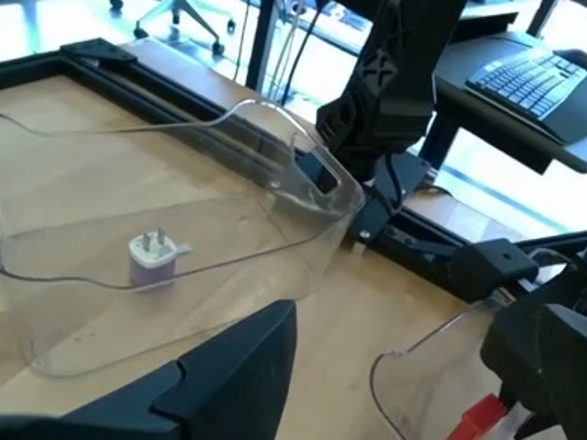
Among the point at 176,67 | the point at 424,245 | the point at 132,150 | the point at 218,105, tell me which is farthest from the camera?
the point at 176,67

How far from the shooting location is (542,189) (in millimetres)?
2459

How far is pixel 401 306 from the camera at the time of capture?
0.459 metres

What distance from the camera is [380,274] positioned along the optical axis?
0.487 meters

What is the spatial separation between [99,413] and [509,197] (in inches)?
98.84

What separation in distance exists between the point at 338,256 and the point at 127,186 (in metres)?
0.215

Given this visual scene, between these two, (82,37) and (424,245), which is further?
(82,37)

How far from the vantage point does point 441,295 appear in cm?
48.2

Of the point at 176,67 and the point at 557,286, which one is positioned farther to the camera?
the point at 176,67

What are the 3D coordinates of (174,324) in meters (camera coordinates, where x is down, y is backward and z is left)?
(0.081, -0.392, 0.089)

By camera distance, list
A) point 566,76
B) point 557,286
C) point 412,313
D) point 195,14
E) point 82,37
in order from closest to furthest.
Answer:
point 557,286, point 412,313, point 566,76, point 82,37, point 195,14

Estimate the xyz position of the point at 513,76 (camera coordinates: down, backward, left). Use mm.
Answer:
(-247, -799, -376)

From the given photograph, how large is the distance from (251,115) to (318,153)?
117 mm

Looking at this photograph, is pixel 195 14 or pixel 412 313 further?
pixel 195 14

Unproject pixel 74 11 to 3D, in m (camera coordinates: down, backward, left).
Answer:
(-1.091, -2.793, 1.125)

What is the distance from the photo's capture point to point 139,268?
1.271 feet

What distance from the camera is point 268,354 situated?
8.7cm

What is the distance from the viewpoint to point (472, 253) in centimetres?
31.6

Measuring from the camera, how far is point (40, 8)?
8.916 ft

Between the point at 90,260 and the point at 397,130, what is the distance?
11.10 inches

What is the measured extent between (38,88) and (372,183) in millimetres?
386

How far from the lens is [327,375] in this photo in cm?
38.3

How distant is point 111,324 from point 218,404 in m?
0.339
